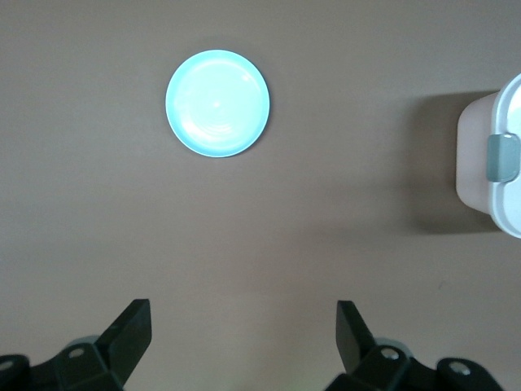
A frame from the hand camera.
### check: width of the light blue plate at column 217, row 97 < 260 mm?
yes

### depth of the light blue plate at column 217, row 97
0.566 m

